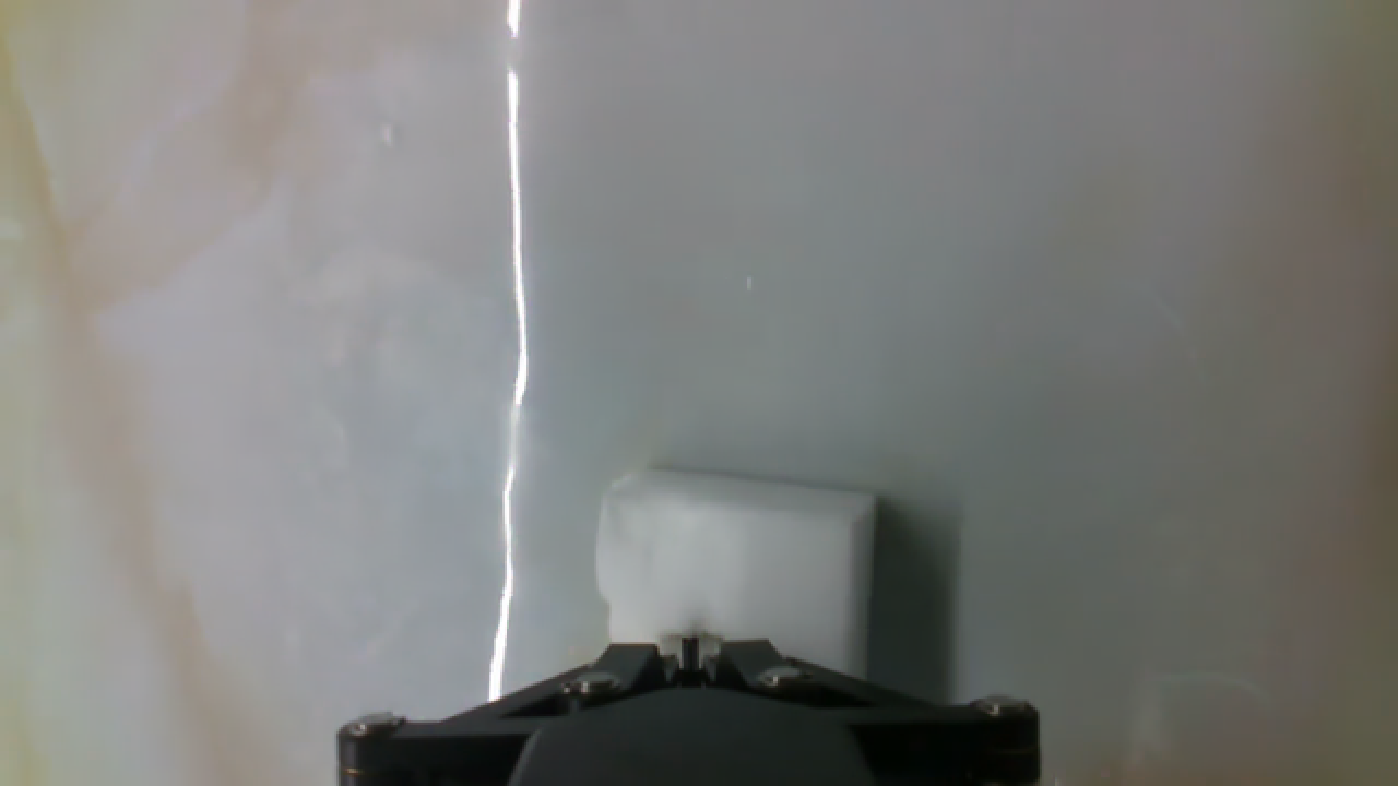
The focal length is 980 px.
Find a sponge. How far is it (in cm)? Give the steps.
Pixel: (735, 557)
Endpoints: (596, 549), (869, 586)
Span in pixels = √((869 - 596)² + (586 - 549)²) = 275 px
True span ≈ 7.1 cm
Distance from the camera = focal length · true span / span in pixels = 980 · 7.1 / 275 = 25.3 cm
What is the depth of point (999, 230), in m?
0.24
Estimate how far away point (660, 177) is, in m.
0.26
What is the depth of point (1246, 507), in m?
0.23
